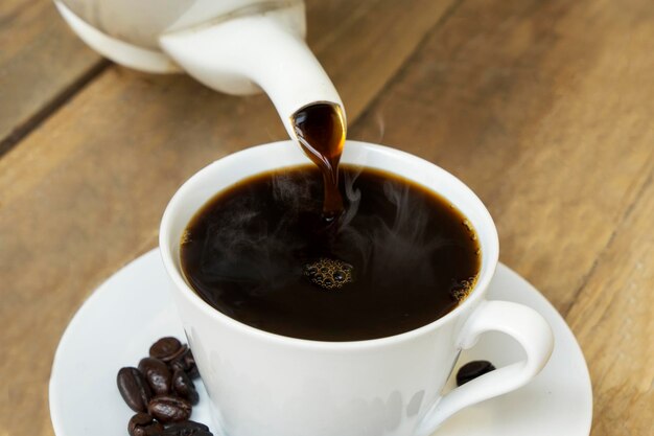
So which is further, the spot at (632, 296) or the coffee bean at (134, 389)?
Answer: The spot at (632, 296)
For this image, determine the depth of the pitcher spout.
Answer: 37.8 cm
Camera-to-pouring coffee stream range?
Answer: 34.0 cm
